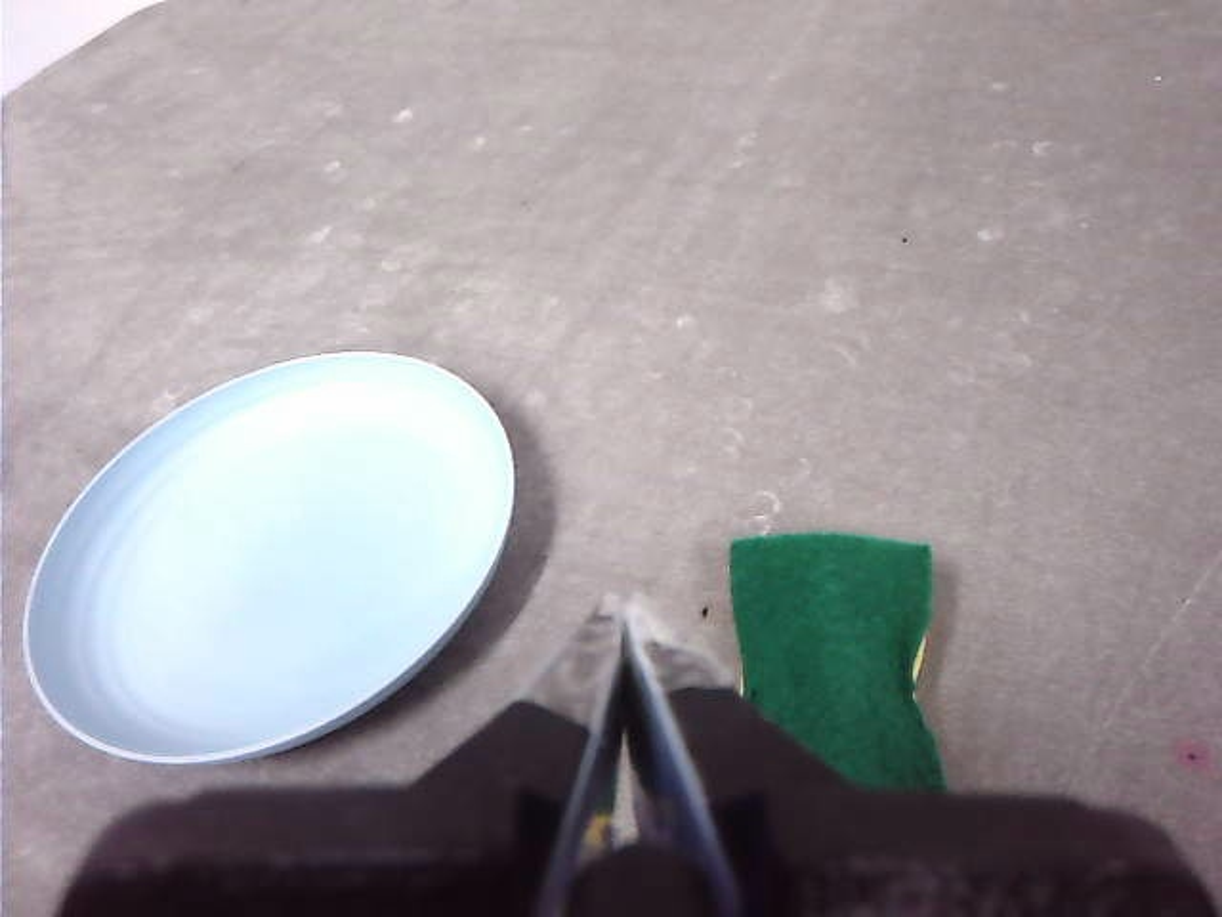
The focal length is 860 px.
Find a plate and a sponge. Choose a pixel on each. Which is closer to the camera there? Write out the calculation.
Plate: pixel (270, 562), depth ~ 35.5 cm
Sponge: pixel (829, 606), depth ~ 27.9 cm
Comparison: 27.9 < 35.5
Answer: sponge
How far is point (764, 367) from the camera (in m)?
0.394
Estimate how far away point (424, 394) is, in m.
0.385
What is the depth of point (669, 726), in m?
0.092
